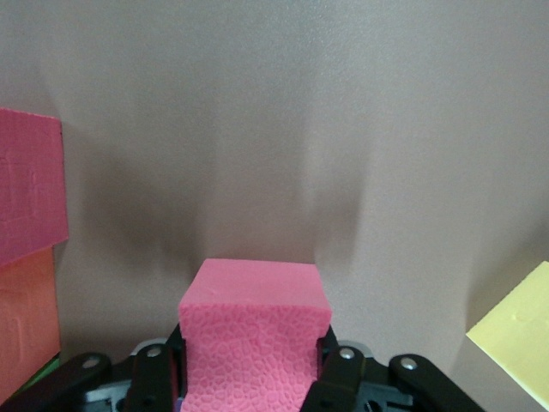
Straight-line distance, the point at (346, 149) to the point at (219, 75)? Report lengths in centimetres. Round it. ~7cm
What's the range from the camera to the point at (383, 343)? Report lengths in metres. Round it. ~0.19m
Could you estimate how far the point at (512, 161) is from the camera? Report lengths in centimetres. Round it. ~18cm
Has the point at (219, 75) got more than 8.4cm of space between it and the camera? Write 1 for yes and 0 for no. 1
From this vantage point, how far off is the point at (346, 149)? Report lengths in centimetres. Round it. ~17cm
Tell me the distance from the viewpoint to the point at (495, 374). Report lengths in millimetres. ~194mm
